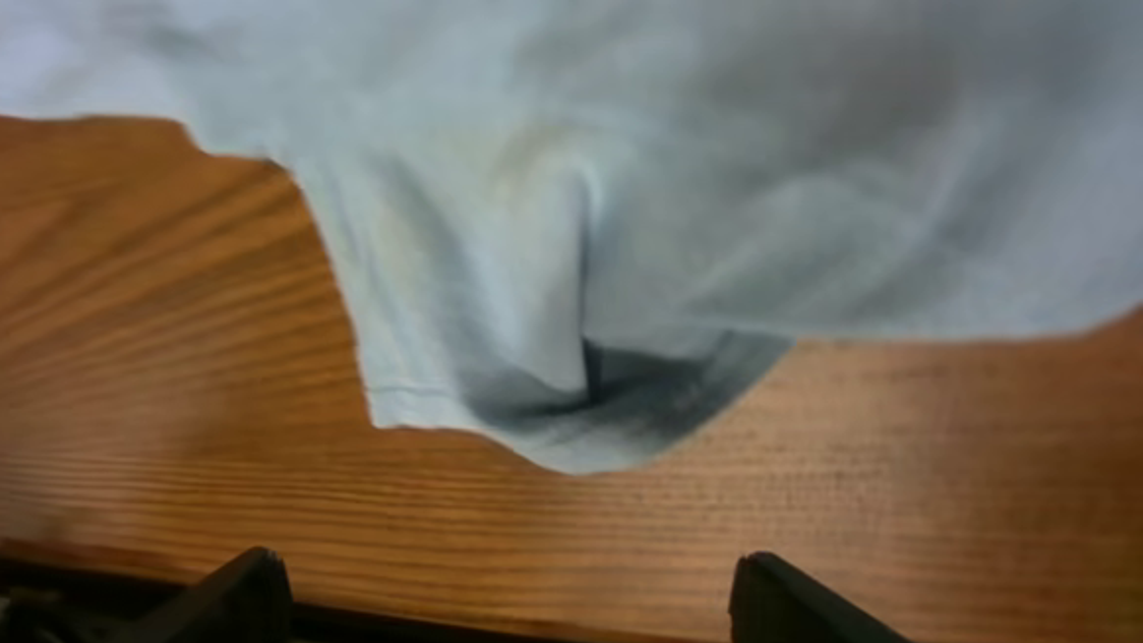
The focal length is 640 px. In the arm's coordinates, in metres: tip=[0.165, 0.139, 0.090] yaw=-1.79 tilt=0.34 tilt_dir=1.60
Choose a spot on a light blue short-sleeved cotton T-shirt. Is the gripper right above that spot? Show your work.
Light blue short-sleeved cotton T-shirt: pixel (638, 187)
Going straight down, the gripper lands at: (621, 322)
Error right in the image ≈ 0.000 m
Error up in the image ≈ 0.035 m
Image right, in the arm's axes = (cos(yaw), sin(yaw)) = (cos(-1.79), sin(-1.79)) = (-0.217, -0.976)
Image up, in the arm's axes = (-sin(yaw), cos(yaw)) = (0.976, -0.217)
Move = error right * image right + error up * image up = 0.000 * (-0.217, -0.976) + 0.035 * (0.976, -0.217) = (0.034, -0.008) m
New position = tip + move = (0.165, 0.139) + (0.034, -0.008) = (0.199, 0.131) m
Length of the move = sqrt(0.034^2 + (-0.008)^2) = 0.035 m
Lined up (within 0.02 m)? 0.035 >= 0.02, so no
